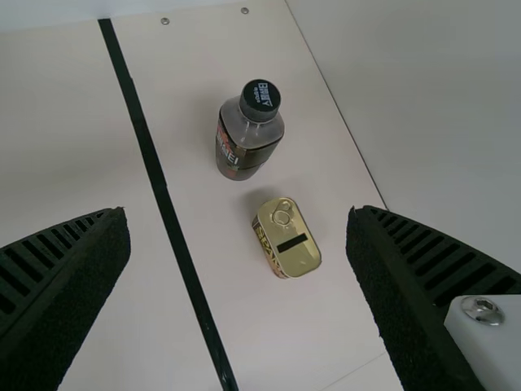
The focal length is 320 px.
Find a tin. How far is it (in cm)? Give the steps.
Pixel: (286, 238)
Endpoints: (267, 202), (303, 274)
Size in pixels = √((303 - 267)² + (274 - 202)²) = 80 px
True size ≈ 9.9 cm
Distance = focal length × true size / size in pixels = 320 × 9.9 / 80 = 39.6 cm
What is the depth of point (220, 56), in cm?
51.5
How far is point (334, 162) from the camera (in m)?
0.502
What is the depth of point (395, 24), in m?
0.391
